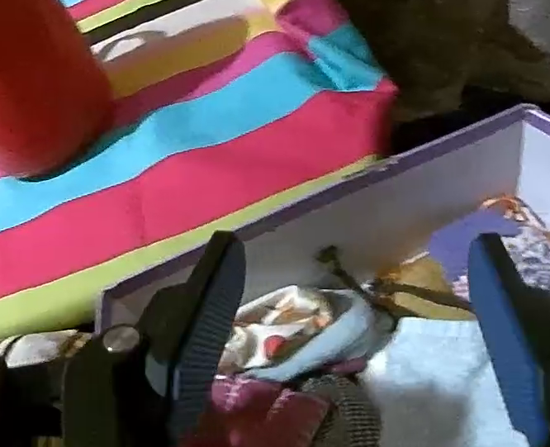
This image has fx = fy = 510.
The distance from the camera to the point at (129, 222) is 13.4 inches.
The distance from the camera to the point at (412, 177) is 11.9 inches.
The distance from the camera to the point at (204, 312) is 3.9 inches.
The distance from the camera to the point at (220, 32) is 17.7 inches.
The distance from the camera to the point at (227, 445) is 10.8 inches.
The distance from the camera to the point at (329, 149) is 12.8 inches.
